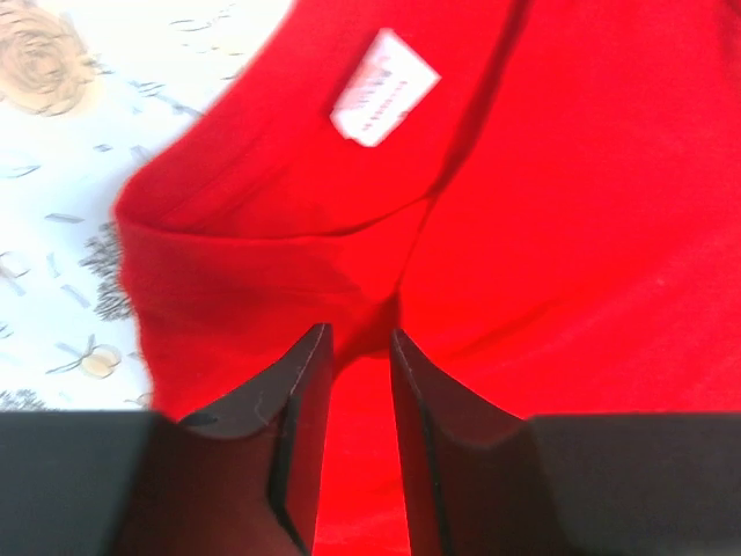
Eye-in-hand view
[request] Checking alignment with the red cloth seen at <544, 225>: does the arm go left or right? Answer in a sentence.
[reply] That's right.
[request] How far are the fingers' ends from the small white label seen at <391, 80>? Tell me briefly.
[reply] approx 7.8 cm
[request] Along the approach direction, how far is the red cloth seen at <544, 225> past the fingertips? Tell me briefly.
[reply] 4.0 cm in the pointing direction.
